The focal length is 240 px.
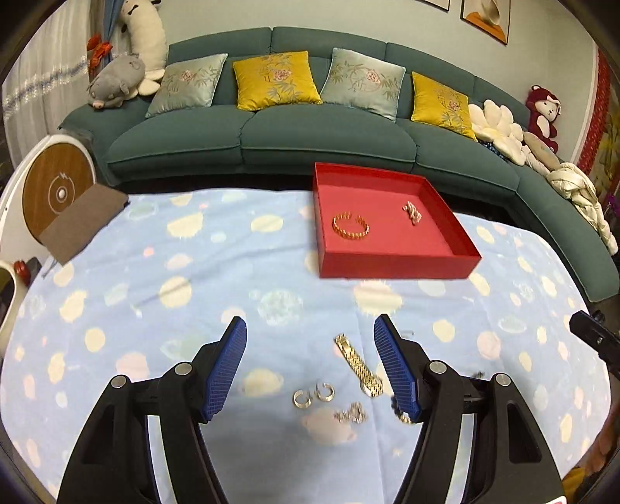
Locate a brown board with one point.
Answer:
(84, 221)

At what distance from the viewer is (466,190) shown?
939mm

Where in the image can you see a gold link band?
(358, 366)

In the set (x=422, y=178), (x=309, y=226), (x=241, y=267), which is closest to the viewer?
(x=241, y=267)

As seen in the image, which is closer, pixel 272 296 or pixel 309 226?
pixel 272 296

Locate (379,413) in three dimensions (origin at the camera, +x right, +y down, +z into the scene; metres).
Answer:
(0.066, 0.149, 0.194)

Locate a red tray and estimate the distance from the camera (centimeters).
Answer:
(395,268), 29.4 centimeters

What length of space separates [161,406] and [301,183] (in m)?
1.214

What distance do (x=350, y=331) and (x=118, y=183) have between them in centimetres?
131.5

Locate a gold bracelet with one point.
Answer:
[351,228]

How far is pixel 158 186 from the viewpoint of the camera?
1115 mm

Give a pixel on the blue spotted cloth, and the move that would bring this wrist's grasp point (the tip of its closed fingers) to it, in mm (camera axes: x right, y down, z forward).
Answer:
(155, 271), offset (-215, -20, 152)

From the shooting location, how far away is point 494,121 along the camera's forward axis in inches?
40.56

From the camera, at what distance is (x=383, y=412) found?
194 mm

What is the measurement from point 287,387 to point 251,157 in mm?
846

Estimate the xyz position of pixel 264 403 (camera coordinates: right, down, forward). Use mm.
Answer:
(-44, 134, 194)

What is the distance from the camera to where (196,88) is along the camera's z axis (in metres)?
0.890

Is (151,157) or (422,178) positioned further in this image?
(151,157)

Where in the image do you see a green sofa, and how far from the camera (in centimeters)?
(271, 143), 80.8 centimeters

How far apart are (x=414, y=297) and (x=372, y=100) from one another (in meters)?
1.132

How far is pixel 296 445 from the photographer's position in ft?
0.555

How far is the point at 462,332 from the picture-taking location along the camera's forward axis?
0.854 feet

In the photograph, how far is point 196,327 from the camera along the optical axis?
24.0 cm
